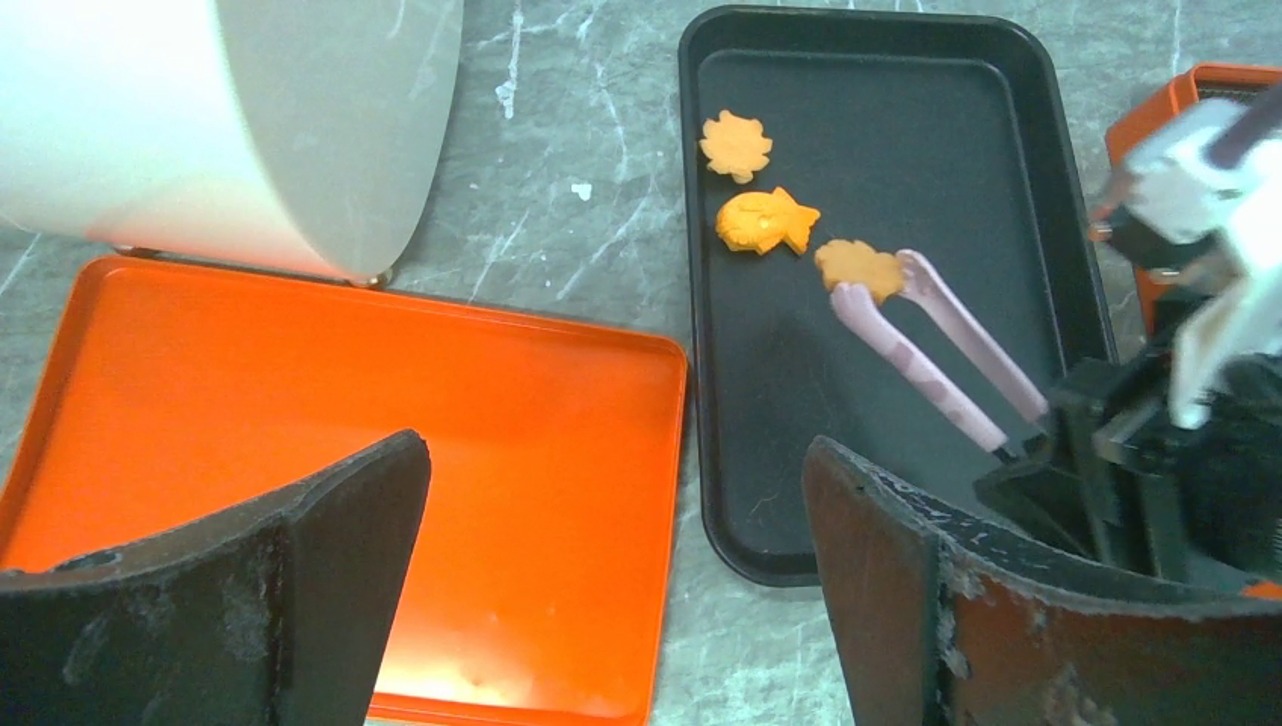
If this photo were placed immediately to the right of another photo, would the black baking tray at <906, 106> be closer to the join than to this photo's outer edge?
no
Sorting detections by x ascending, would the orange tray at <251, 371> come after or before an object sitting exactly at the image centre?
before
